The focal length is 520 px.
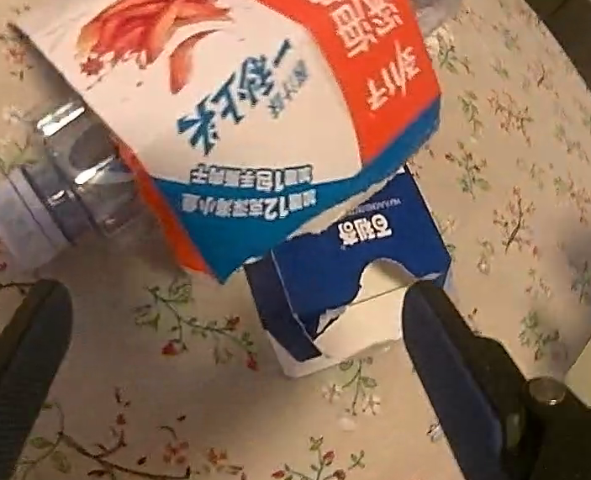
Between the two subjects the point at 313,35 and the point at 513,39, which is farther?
the point at 513,39

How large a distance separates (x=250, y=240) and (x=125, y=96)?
0.193 feet

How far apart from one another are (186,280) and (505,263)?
7.88 inches

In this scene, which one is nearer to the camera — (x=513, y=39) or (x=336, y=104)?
(x=336, y=104)

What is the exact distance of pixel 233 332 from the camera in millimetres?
203

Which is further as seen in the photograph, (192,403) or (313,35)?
(192,403)

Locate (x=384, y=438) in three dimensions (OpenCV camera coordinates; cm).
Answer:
(4.1, 8.9, 21.8)

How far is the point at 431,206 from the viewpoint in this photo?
28.8cm

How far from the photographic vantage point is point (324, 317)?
7.97 inches

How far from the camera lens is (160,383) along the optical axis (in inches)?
7.12

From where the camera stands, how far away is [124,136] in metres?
0.136

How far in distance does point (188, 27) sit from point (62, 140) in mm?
55

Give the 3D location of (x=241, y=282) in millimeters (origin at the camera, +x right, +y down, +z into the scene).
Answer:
(-22, 18, 213)

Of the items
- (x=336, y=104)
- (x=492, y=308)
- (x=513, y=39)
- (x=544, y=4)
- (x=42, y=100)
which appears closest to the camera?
(x=336, y=104)

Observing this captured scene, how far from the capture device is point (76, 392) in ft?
0.538

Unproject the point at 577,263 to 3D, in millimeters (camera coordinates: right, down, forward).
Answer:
(212, 25, 346)

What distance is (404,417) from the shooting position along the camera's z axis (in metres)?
0.226

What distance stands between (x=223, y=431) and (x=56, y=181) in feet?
0.358

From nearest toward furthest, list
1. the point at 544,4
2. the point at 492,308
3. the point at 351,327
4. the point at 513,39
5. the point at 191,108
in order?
the point at 191,108 < the point at 351,327 < the point at 492,308 < the point at 513,39 < the point at 544,4

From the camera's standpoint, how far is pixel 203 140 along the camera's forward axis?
0.475 ft

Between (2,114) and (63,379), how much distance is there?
0.362ft

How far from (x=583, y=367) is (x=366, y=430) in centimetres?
49.0

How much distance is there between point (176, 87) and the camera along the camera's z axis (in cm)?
14.2
